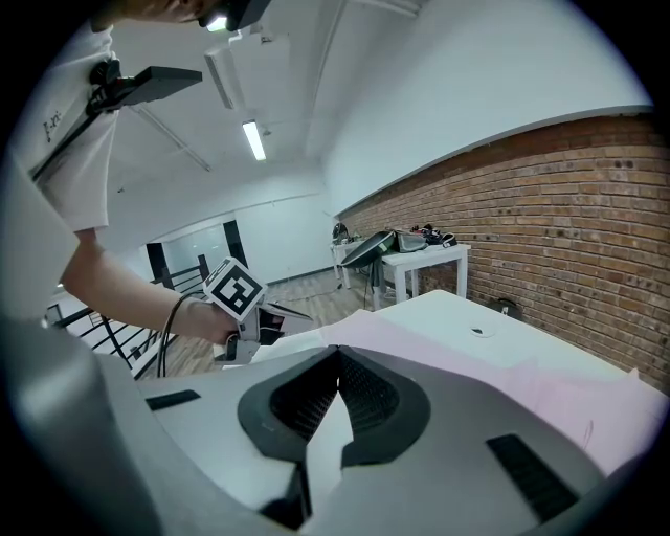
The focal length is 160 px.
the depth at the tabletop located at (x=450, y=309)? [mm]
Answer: 322 millimeters
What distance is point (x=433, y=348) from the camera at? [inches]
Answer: 9.2 inches
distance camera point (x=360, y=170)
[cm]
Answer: 207.3 centimeters
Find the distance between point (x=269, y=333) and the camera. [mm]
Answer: 241 millimeters
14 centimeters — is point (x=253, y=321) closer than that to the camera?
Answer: No
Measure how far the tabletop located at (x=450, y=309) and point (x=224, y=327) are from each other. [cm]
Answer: 44.8 centimeters
